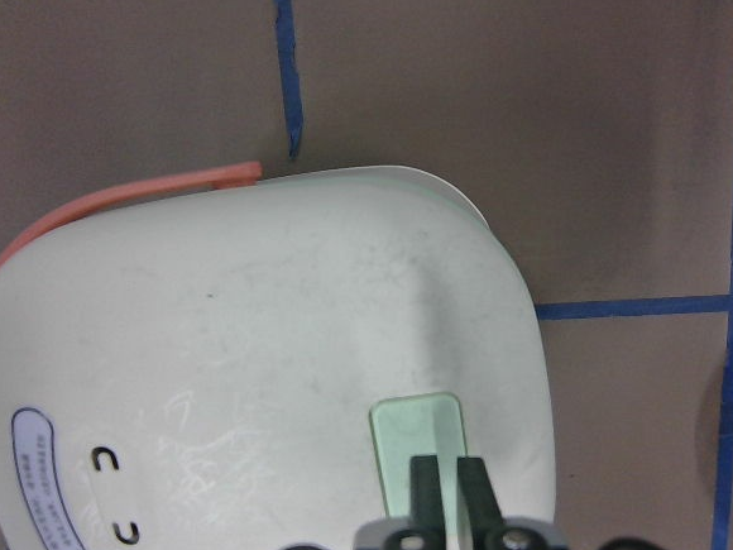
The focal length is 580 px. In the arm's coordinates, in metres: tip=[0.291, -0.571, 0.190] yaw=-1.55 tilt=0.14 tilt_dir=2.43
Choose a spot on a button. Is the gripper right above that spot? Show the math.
Button: pixel (418, 433)
Spot straight below the gripper: (452, 316)
Gap right in the picture ~ -0.008 m
Gap up in the picture ~ 0.015 m (measured in the arm's xy plane; from this camera angle, the point appears below the landing spot)
Picture right, in the arm's axes = (cos(yaw), sin(yaw)) = (cos(-1.55), sin(-1.55)) = (0.021, -1.000)
Picture up, in the arm's axes = (-sin(yaw), cos(yaw)) = (1.000, 0.021)
Move = gap right * picture right + gap up * picture up = -0.008 * (0.021, -1.000) + 0.015 * (1.000, 0.021) = (0.015, 0.008) m
New position = tip + move = (0.291, -0.571) + (0.015, 0.008) = (0.306, -0.563) m
Length of the move = sqrt(0.015**2 + 0.008**2) = 0.017 m
Lined up (within 0.02 m)? 0.017 < 0.02, so yes
